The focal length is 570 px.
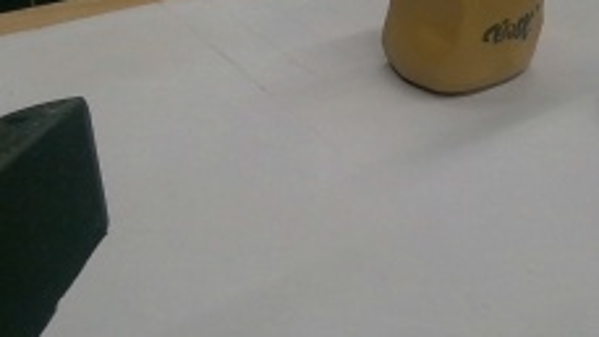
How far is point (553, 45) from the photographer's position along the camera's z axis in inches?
12.86

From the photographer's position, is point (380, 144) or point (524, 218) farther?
point (380, 144)

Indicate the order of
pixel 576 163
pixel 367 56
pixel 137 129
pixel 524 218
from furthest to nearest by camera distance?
1. pixel 367 56
2. pixel 137 129
3. pixel 576 163
4. pixel 524 218

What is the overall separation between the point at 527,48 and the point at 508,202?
10.6cm

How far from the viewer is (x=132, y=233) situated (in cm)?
21.3

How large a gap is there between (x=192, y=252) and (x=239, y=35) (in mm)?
188

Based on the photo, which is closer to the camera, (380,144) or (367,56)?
(380,144)

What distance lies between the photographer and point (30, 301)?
76 mm

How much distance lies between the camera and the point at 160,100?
0.293 m

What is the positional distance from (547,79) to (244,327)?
0.213 meters

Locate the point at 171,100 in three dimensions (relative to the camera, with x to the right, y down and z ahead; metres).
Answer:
(-0.064, -0.034, 0.293)

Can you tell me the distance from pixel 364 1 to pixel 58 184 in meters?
0.347

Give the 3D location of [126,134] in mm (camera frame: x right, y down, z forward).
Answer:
(-79, -16, 269)

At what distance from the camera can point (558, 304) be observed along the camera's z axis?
6.93 inches

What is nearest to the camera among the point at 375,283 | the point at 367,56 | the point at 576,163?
the point at 375,283

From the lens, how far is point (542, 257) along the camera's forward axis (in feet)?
0.632

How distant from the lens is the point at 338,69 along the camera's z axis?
0.313 m

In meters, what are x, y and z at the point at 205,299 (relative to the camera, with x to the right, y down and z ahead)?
(-0.030, 0.042, 0.187)

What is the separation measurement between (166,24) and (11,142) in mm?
315

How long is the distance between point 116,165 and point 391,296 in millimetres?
133

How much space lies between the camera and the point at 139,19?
0.385m

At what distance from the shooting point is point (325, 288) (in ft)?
0.615
